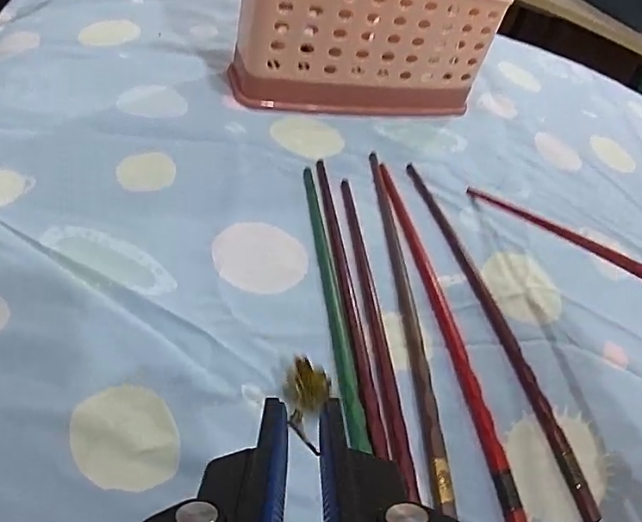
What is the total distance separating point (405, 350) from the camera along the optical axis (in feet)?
0.814

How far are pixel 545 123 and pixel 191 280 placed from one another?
0.344 m

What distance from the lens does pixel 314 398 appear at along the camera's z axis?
222mm

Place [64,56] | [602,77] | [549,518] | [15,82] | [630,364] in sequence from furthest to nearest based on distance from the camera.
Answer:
[602,77], [64,56], [15,82], [630,364], [549,518]

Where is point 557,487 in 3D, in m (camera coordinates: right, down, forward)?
(0.112, 0.106, 0.216)

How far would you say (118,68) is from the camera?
0.347 meters

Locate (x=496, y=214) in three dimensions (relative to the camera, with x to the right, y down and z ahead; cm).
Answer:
(11.3, -3.0, 32.8)

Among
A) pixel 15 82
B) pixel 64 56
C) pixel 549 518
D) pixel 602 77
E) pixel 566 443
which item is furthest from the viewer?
pixel 602 77

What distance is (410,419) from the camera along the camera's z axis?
0.742 feet

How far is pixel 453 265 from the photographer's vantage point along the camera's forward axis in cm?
29.2

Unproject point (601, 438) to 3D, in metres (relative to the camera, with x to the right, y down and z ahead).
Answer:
(0.147, 0.091, 0.238)

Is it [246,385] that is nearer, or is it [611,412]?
[246,385]

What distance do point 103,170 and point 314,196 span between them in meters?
0.121

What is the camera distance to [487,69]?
468mm

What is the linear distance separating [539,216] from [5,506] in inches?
13.56

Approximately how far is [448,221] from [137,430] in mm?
212

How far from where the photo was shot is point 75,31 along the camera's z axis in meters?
0.373

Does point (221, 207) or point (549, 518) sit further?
point (221, 207)

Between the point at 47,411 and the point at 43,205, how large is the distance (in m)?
0.118

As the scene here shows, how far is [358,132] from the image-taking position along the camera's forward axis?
34.9 cm

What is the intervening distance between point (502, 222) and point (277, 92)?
171 millimetres

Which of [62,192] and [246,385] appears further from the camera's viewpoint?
[62,192]

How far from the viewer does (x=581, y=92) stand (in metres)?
0.506
